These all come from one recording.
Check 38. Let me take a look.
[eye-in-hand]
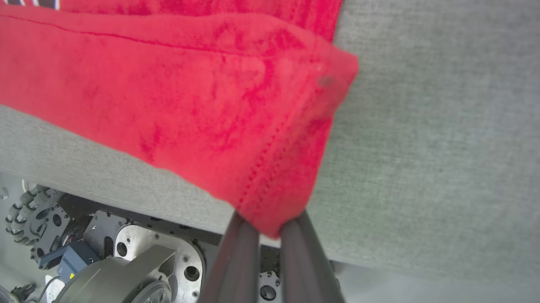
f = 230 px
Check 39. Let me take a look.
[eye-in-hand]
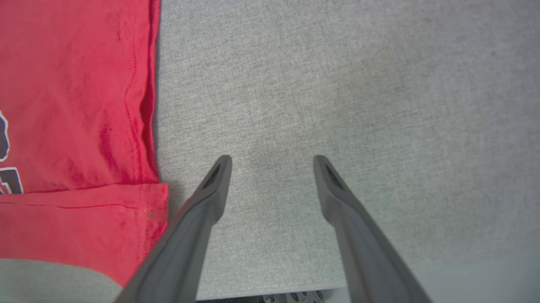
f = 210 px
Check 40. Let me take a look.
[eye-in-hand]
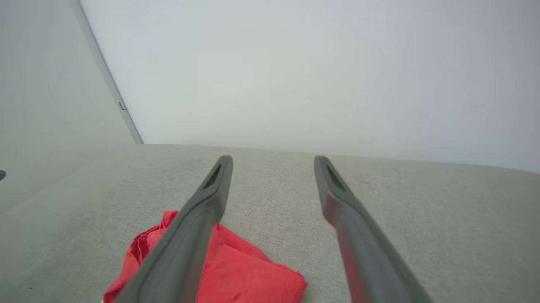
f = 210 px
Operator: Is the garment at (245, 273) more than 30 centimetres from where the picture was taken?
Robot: no
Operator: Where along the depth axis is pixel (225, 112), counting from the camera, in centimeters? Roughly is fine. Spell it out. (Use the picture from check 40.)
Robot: seventy-two centimetres
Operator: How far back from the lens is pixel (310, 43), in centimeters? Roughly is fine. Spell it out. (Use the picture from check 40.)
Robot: fifty-two centimetres
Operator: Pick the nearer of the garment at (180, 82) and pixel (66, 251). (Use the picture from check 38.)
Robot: the garment at (180, 82)
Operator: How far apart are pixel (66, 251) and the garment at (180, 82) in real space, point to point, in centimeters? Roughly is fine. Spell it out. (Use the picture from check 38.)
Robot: fifty-four centimetres
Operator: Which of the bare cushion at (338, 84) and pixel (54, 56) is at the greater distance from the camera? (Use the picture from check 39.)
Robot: pixel (54, 56)
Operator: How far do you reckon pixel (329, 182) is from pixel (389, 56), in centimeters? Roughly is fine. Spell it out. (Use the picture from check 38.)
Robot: six centimetres
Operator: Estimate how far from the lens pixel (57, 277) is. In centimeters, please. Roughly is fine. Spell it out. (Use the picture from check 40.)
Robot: twenty-seven centimetres
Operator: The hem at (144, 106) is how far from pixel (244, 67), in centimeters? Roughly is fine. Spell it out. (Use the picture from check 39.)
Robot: eight centimetres
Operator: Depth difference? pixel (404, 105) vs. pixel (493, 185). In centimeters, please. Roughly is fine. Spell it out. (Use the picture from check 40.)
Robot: eighteen centimetres
